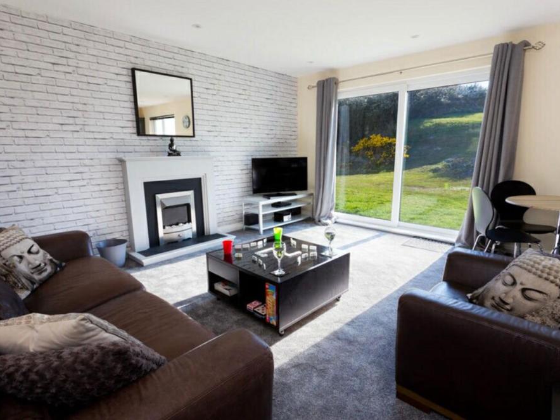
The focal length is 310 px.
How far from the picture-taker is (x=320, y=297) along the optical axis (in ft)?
7.52

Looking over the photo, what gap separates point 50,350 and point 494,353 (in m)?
1.41

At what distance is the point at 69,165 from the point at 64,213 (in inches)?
19.1

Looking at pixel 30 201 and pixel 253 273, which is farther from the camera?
pixel 30 201

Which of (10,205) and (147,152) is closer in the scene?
(10,205)

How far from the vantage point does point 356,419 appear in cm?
143

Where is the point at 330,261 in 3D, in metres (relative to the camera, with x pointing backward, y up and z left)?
(-2.31, -0.39, -0.38)

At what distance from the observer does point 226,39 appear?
3558 millimetres

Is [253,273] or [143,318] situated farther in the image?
[253,273]

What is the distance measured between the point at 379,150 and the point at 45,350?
182 inches

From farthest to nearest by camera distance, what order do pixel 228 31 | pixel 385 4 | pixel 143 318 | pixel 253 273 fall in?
pixel 228 31 → pixel 385 4 → pixel 253 273 → pixel 143 318

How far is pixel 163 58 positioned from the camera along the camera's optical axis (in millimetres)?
3706

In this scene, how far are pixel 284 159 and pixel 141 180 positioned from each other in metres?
2.19

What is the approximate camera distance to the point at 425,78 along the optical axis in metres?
4.14

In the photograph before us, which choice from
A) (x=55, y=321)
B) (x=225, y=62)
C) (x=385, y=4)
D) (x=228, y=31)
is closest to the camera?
(x=55, y=321)

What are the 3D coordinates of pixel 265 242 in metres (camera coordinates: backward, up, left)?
(-2.82, -0.29, 0.13)

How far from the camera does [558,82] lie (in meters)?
3.15

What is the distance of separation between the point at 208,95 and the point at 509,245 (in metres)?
4.18

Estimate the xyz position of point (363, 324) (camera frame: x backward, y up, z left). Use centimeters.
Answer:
(-220, -81, -60)

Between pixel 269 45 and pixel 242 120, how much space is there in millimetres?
1181

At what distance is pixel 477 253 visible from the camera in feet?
6.17

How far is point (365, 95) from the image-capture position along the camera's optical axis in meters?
4.79

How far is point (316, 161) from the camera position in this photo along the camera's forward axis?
203 inches
